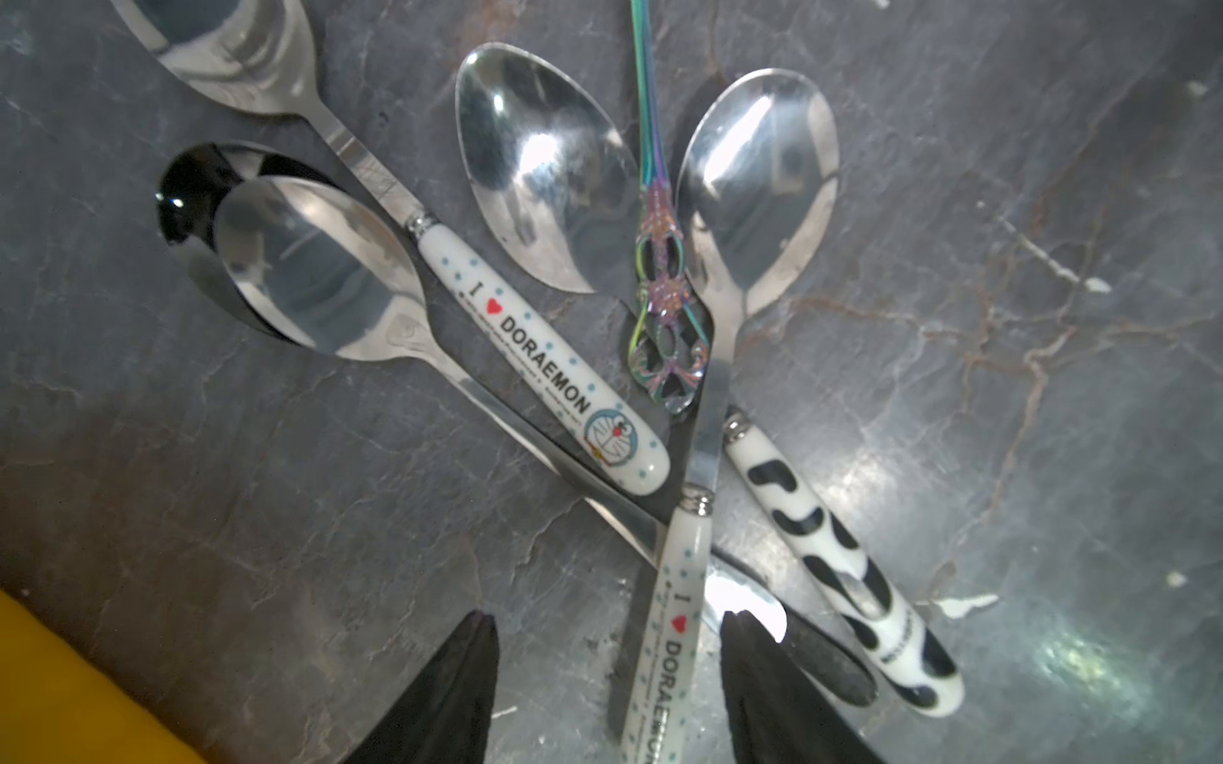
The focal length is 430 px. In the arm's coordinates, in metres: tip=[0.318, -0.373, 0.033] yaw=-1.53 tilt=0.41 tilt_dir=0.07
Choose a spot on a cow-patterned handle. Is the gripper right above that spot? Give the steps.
Cow-patterned handle: at (841, 568)
Spot straight below the gripper: (609, 572)
Error right in the picture ≈ 0.057 m
Error up in the picture ≈ 0.008 m
Picture right, in the arm's axes = (cos(yaw), sin(yaw)) = (cos(-1.53), sin(-1.53)) = (0.041, -0.999)
Picture up, in the arm's axes = (-sin(yaw), cos(yaw)) = (0.999, 0.041)
Move = error right × picture right + error up × picture up = 0.057 × (0.041, -0.999) + 0.008 × (0.999, 0.041) = (0.010, -0.057) m
Goal = tip + move = (0.318, -0.373) + (0.010, -0.057) = (0.328, -0.430) m
Distance to move = √(0.010² + (-0.057)²) = 0.058 m
Lined up (within 0.02 m)? 0.058 ≥ 0.02, so no
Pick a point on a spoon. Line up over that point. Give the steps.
Spoon: at (669, 636)
Spot straight below the gripper: (609, 572)
Error right in the picture ≈ 0.016 m
Error up in the picture ≈ -0.008 m
Picture right, in the arm's axes = (cos(yaw), sin(yaw)) = (cos(-1.53), sin(-1.53)) = (0.041, -0.999)
Picture up, in the arm's axes = (-sin(yaw), cos(yaw)) = (0.999, 0.041)
Move = error right × picture right + error up × picture up = 0.016 × (0.041, -0.999) + (-0.008) × (0.999, 0.041) = (-0.007, -0.016) m
Goal = tip + move = (0.318, -0.373) + (-0.007, -0.016) = (0.311, -0.389) m
Distance to move = √((-0.007)² + (-0.016)²) = 0.017 m
Lined up before the move (within 0.02 m)? 0.017 < 0.02, so yes
